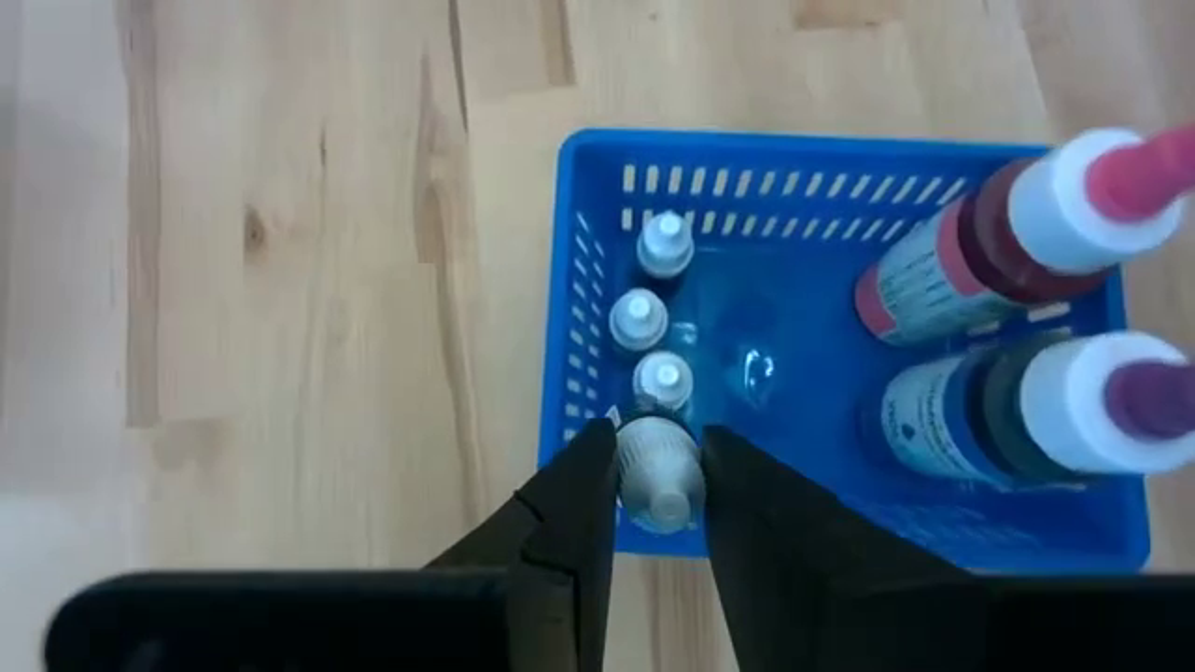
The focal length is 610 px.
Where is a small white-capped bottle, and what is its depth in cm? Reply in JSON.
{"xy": [661, 381], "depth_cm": 16.8}
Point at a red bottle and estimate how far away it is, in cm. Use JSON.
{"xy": [1018, 249], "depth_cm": 13.4}
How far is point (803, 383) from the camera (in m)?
0.213
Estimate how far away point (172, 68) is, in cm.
23.9
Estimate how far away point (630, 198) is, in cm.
19.3
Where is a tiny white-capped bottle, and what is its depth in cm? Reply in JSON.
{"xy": [637, 314], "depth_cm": 17.1}
